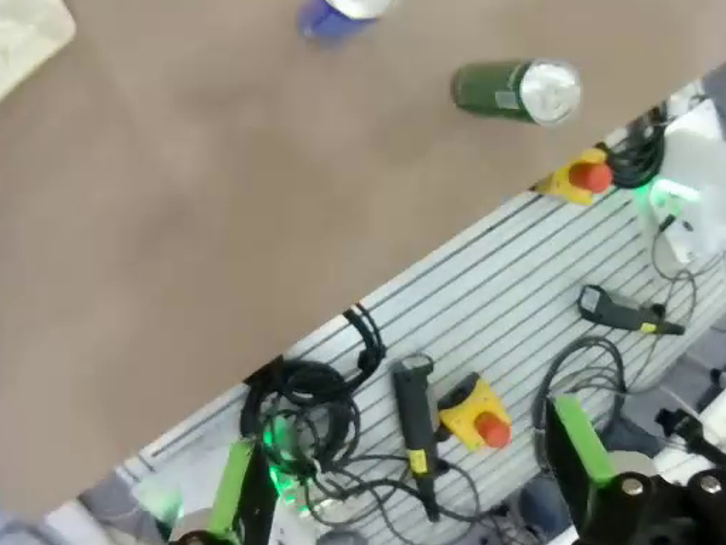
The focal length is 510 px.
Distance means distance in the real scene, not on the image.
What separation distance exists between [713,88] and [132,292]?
219.4 centimetres

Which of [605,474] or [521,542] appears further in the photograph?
[521,542]

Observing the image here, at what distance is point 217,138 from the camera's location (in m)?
0.42

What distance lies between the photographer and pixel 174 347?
463 mm

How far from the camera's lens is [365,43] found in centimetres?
43.4

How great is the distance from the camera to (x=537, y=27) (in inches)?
18.50

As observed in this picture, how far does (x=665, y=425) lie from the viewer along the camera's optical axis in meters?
0.78

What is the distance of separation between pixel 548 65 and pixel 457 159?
0.15m

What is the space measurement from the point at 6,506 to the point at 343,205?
0.52m

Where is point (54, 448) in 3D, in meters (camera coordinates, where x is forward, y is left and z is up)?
(0.454, 0.330, -0.181)

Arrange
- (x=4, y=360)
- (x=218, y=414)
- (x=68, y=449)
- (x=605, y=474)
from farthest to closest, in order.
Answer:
1. (x=218, y=414)
2. (x=68, y=449)
3. (x=4, y=360)
4. (x=605, y=474)

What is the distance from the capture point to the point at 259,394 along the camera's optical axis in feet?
1.97

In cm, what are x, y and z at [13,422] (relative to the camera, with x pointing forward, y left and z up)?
(43.5, 36.9, -15.2)

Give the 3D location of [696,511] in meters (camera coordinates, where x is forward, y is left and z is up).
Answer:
(0.087, -0.073, -0.052)

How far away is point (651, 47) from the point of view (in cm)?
51.1

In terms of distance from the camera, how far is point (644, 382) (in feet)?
2.67

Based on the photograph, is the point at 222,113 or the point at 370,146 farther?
the point at 370,146

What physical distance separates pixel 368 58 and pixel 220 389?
0.34 meters

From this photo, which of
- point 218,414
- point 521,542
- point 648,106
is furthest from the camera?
point 521,542

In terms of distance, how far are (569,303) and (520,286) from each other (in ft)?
0.32

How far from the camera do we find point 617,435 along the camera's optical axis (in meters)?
0.80

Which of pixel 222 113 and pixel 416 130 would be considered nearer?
pixel 222 113

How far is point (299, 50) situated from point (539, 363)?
56.2cm
